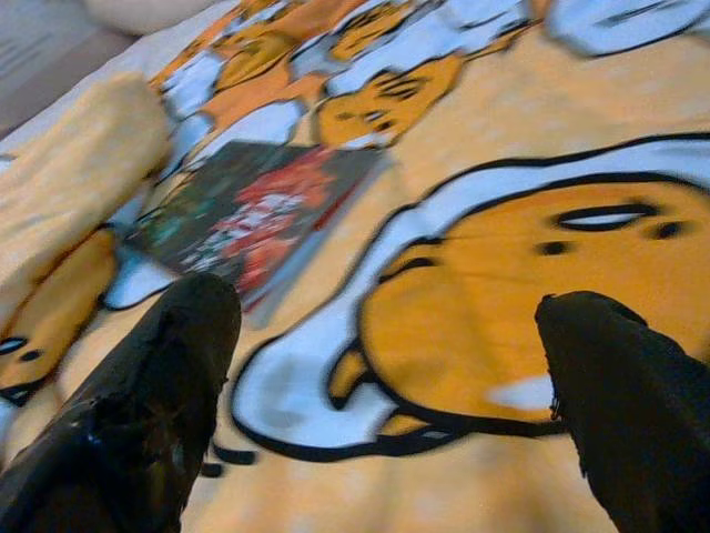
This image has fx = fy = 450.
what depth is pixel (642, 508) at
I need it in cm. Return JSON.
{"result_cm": 6.8}
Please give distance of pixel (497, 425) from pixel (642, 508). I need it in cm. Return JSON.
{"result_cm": 9.6}
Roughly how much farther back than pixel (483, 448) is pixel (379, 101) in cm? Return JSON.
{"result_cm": 21.1}
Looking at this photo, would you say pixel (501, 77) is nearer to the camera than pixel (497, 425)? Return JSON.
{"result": false}
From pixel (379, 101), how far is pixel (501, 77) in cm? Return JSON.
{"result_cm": 10.4}
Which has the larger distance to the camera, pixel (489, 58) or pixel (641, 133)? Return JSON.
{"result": "pixel (489, 58)"}
